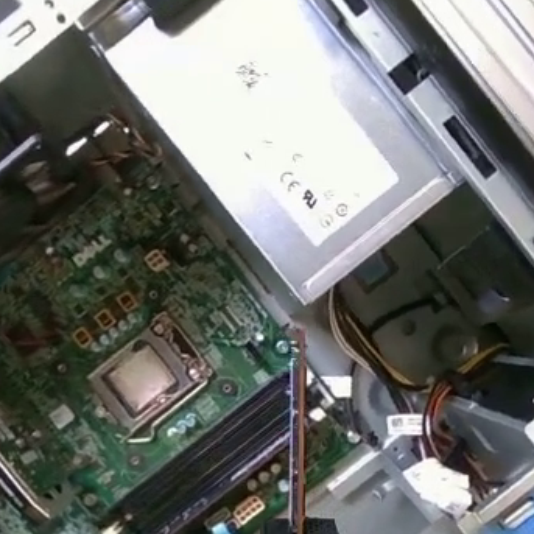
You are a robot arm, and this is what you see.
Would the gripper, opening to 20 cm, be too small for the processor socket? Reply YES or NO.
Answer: NO
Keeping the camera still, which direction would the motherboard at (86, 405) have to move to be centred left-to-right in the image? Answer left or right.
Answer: right
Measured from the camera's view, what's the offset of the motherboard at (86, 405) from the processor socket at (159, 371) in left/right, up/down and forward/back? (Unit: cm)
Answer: left 4.8 cm, down 2.2 cm and forward 0.7 cm
